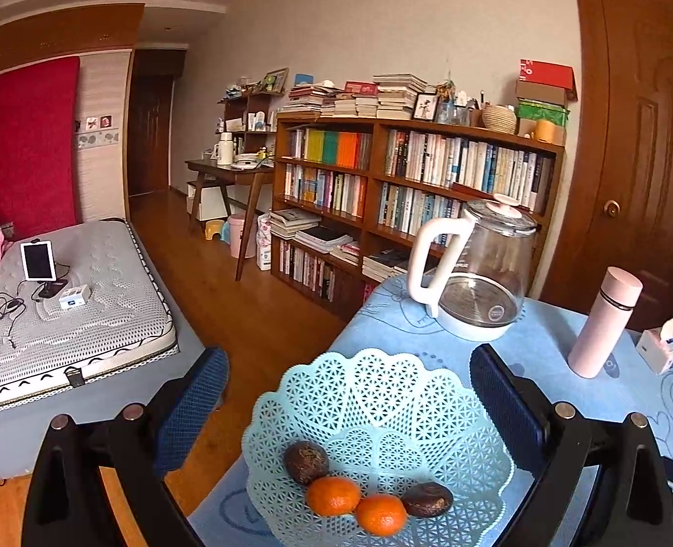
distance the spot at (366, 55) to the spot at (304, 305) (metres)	1.59
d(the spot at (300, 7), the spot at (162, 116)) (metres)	3.95
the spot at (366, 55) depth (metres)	1.44
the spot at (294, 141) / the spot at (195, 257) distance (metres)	1.26
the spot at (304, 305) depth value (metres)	1.87
